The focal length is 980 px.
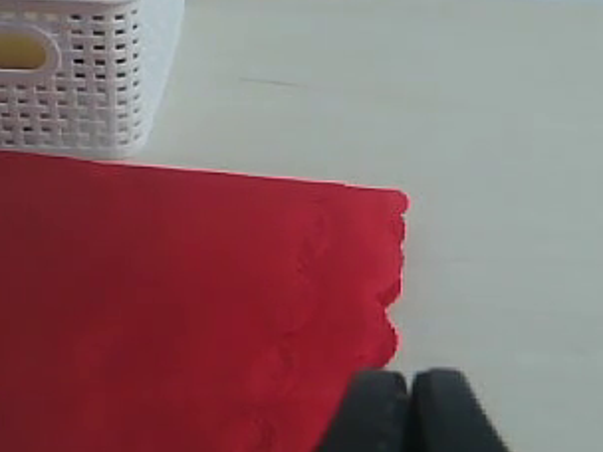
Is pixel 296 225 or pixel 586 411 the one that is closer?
pixel 586 411

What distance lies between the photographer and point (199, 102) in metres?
0.55

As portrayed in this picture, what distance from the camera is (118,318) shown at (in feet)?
1.28

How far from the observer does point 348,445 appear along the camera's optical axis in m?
0.10

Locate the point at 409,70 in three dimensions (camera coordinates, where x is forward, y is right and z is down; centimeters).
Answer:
(58.2, 6.5, -9.4)

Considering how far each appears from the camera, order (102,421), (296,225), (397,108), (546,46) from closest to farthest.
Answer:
1. (102,421)
2. (296,225)
3. (397,108)
4. (546,46)

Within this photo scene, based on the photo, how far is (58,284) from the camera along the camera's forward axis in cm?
40.4

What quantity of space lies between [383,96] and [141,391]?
0.26m

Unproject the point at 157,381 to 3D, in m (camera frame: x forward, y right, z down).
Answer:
(0.364, -0.051, 0.056)

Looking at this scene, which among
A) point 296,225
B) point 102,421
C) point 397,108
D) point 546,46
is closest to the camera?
point 102,421

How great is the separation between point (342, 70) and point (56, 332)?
263 mm

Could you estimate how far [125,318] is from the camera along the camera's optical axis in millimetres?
390

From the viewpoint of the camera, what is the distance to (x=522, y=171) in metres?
0.50

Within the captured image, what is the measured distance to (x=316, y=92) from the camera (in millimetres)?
557

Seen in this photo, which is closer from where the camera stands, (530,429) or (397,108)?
(530,429)

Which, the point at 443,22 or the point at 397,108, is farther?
the point at 443,22

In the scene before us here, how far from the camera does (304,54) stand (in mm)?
595

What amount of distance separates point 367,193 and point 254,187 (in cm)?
5.2

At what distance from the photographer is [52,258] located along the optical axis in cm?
41.6

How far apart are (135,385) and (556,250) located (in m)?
0.20

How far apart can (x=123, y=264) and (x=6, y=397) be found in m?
0.08

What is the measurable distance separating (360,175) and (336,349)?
0.438 feet

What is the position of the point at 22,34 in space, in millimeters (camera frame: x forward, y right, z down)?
(450, -124, -86)
